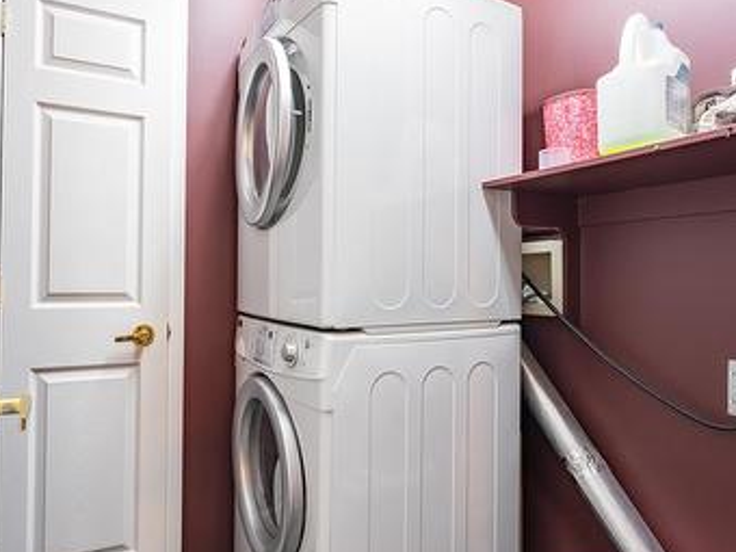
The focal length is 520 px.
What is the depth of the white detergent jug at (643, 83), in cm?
121.4
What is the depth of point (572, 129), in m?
1.48
